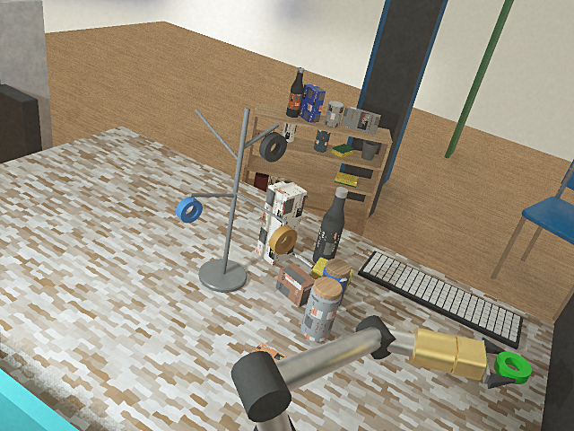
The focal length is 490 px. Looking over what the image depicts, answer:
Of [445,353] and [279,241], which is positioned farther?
[279,241]

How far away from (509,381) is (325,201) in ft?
5.887

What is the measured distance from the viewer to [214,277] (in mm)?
1218

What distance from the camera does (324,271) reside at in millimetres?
1188

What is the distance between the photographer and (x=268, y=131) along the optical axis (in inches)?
42.58

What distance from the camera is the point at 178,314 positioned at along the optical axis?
1110mm

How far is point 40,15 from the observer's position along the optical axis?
7.573ft

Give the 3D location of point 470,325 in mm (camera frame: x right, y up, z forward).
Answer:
(468, -280, 1252)

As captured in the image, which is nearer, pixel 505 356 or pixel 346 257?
pixel 505 356

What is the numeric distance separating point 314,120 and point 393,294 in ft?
4.102

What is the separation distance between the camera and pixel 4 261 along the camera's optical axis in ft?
3.775

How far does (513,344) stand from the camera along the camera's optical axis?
1216 mm

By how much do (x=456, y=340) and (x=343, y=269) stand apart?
33.1 centimetres

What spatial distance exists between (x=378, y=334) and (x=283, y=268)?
361mm

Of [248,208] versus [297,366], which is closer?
[297,366]

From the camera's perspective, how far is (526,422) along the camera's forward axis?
103.3cm

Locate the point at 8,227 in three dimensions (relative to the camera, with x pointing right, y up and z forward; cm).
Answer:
(-71.3, -3.1, 125.7)
